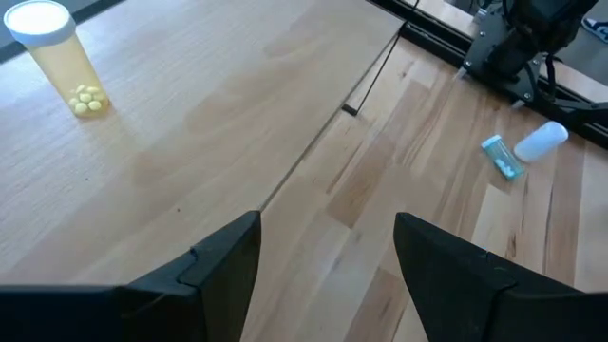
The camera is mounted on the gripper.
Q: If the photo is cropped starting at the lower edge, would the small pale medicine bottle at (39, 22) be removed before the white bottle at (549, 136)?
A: No
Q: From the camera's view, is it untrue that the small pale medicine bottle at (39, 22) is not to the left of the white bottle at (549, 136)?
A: Yes
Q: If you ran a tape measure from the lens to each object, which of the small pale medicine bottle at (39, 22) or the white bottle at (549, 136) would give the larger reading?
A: The white bottle
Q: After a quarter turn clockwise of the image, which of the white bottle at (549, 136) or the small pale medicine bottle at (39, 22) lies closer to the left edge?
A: The white bottle
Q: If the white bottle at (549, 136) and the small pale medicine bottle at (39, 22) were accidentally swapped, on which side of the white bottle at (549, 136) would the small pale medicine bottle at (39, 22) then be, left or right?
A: Right
